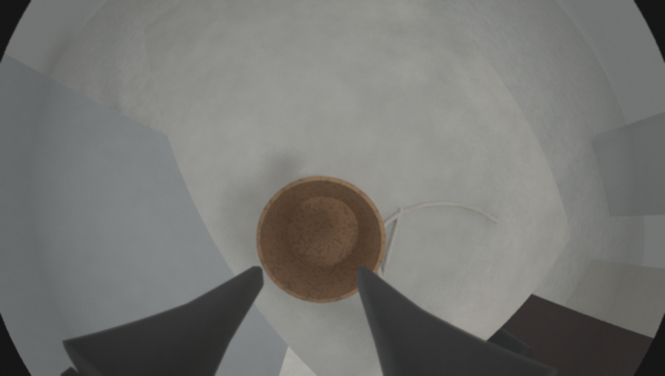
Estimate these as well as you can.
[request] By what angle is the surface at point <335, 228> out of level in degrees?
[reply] Approximately 0°.
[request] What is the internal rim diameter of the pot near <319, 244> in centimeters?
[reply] Approximately 10.7 cm.
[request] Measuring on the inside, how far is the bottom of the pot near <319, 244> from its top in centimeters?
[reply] Approximately 7.5 cm.
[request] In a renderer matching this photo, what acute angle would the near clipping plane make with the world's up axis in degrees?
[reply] Approximately 85°.
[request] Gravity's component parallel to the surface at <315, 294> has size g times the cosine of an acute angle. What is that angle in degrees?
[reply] Approximately 5°.
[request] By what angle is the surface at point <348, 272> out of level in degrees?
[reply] Approximately 81°.
